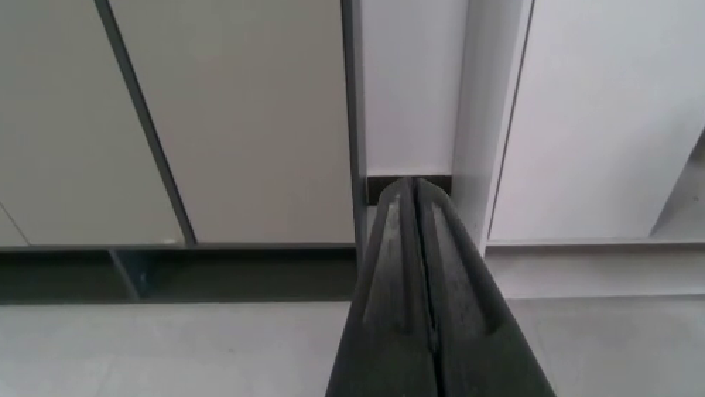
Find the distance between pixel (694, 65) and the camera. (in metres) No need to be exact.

0.57 m

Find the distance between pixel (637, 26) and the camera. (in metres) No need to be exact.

0.55 m

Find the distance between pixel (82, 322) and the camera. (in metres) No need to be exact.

0.86 m

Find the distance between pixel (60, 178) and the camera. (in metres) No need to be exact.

0.70 m

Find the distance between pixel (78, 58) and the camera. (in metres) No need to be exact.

0.58 m

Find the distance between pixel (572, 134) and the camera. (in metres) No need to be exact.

0.64 m

